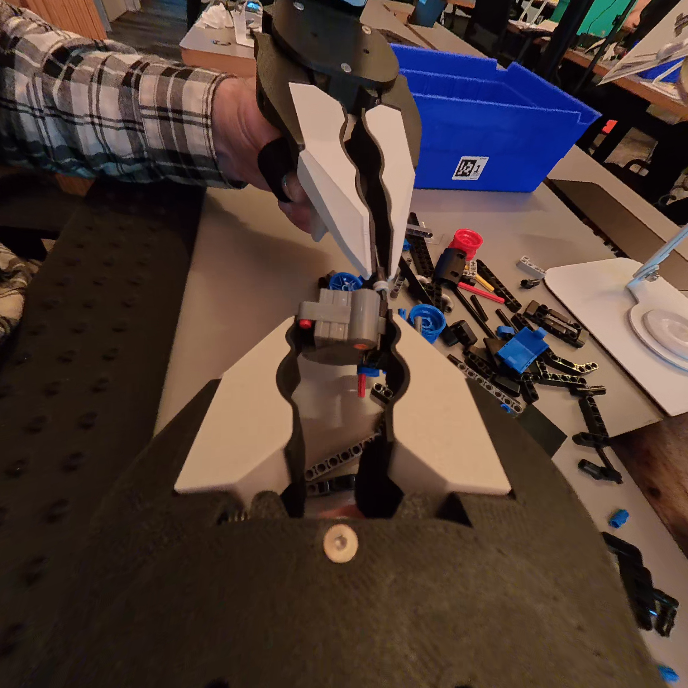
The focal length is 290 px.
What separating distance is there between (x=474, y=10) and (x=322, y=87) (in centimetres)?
296.7

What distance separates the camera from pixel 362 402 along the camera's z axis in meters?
0.209

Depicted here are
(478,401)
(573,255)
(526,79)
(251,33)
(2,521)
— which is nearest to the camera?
(478,401)

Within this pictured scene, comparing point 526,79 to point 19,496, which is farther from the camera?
point 526,79

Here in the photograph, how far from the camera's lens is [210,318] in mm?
230

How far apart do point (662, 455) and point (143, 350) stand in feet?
1.125

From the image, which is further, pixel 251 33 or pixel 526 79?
pixel 251 33

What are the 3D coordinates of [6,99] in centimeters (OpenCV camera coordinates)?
(-25.1, -18.2, 21.5)

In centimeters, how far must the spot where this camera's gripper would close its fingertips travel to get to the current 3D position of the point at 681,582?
25.2

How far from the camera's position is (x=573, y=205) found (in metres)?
0.440

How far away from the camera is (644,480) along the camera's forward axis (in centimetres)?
19.6

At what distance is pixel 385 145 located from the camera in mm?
151

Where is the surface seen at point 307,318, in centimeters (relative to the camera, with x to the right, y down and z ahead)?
(-1.5, -1.1, 12.0)

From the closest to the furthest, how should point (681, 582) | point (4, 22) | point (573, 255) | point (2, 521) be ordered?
1. point (2, 521)
2. point (681, 582)
3. point (4, 22)
4. point (573, 255)

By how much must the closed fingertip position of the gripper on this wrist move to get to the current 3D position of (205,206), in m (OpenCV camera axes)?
(-0.148, -0.131, 0.156)

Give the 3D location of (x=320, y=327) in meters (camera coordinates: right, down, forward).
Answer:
(-0.009, -0.007, 0.118)

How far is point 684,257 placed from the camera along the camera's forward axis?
0.389 metres

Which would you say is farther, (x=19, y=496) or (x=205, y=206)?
(x=205, y=206)

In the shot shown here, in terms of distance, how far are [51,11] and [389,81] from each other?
560 mm

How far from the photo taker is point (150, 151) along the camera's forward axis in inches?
9.24

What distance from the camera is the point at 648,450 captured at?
192 mm

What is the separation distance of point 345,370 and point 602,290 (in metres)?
0.307

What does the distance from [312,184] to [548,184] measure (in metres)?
0.527

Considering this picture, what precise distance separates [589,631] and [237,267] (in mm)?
283

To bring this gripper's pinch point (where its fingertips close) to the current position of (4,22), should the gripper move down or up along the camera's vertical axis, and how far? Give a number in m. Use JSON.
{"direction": "up", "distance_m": 0.213}

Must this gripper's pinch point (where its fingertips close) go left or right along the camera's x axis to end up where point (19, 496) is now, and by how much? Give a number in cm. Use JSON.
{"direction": "left", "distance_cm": 15.3}

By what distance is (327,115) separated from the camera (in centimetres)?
14.3
